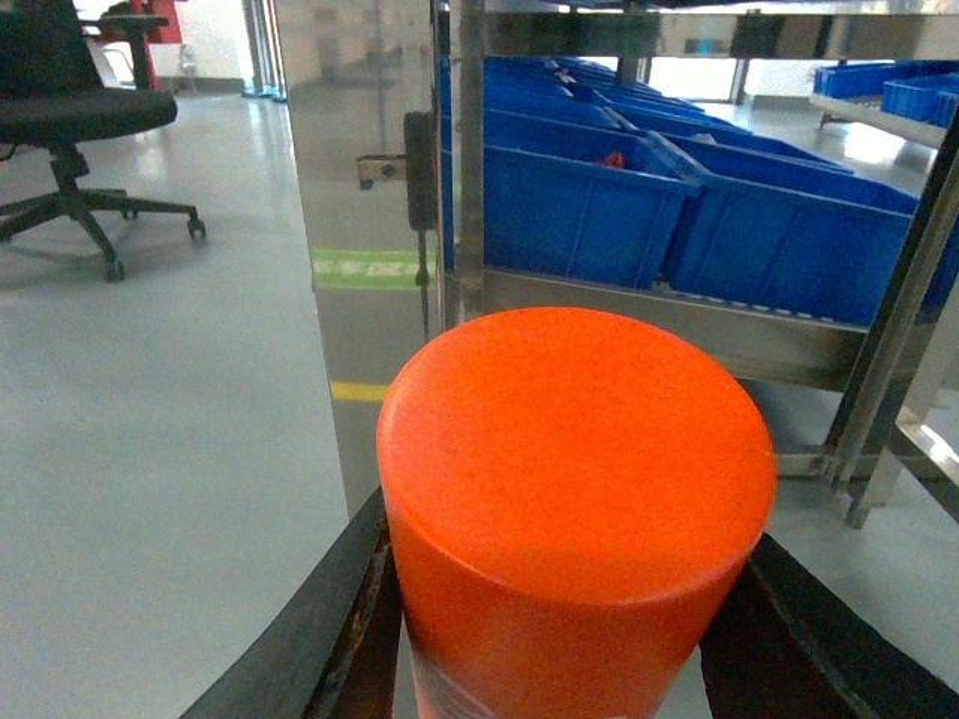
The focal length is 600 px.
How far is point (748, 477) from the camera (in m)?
0.07
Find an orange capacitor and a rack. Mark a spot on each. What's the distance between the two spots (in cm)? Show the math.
Orange capacitor: at (577, 468), depth ≈ 6.3 cm
Rack: at (887, 366), depth ≈ 79.1 cm
Offset in the image plane ≈ 51.8 cm
Depth offset = 79.1 − 6.3 = 72.8 cm
Total distance = √(offset in the image plane² + depth offset²) = √(51.8² + 72.8²) = 89.3 cm
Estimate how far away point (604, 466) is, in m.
0.06
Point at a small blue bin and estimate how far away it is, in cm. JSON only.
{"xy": [784, 235], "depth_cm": 83.1}
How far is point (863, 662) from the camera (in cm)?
6.2
